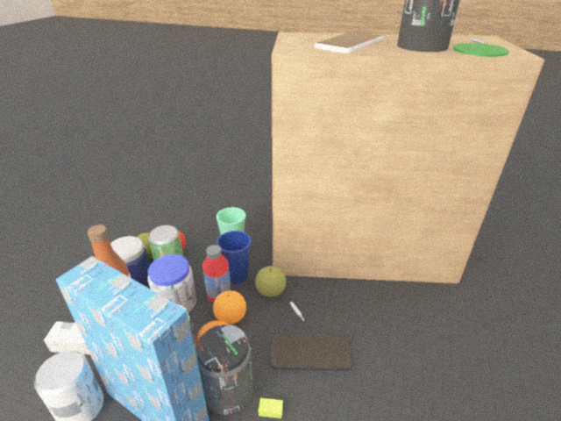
### What's the additional depth of the phone at (349, 42) compared with the can at (69, 387) (m)? Digits only.
0.104

### Point (459, 100) and point (56, 113): which one is nearer to the camera?
point (459, 100)

### Tell me the distance from the viewpoint to the coaster at (480, 49). Use m. Digits only.
0.651

### What's the camera's distance to the jar at (173, 280) (m)? Digits only.
0.747

### What's the z-distance of point (179, 331) from the camera (m)? Digits only.
0.467

### At what distance from the camera does point (31, 393) appear (m)? Digits only.
0.669

